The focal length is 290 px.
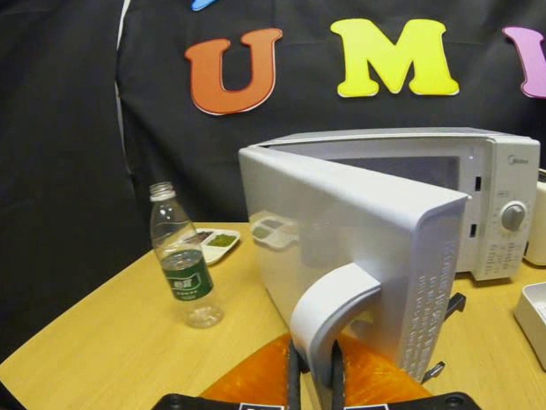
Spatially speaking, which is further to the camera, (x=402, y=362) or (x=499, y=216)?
(x=499, y=216)

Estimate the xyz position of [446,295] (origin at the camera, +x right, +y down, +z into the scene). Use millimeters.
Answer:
(81, 50, 109)

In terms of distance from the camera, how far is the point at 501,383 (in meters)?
0.152

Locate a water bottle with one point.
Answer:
(185, 258)

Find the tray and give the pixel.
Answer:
(545, 321)

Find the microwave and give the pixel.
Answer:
(466, 189)

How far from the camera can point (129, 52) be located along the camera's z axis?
74.2cm

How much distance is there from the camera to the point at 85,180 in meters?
0.717

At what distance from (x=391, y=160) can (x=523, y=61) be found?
0.720m

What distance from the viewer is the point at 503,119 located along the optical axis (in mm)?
557

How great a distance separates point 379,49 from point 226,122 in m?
0.493

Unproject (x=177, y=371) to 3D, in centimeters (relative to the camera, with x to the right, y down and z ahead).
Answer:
(-12.2, 21.7, 26.2)

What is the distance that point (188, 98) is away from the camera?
77.1 cm

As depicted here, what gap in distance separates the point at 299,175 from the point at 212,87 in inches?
28.24

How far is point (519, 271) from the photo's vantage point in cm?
31.4

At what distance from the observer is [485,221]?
287 mm

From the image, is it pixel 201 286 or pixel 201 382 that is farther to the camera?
pixel 201 286

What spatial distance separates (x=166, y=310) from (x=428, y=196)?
1.358ft

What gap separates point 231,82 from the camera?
0.743 metres

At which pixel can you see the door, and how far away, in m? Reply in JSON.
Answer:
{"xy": [343, 242], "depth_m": 0.132}

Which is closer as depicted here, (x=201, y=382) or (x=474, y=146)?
(x=201, y=382)
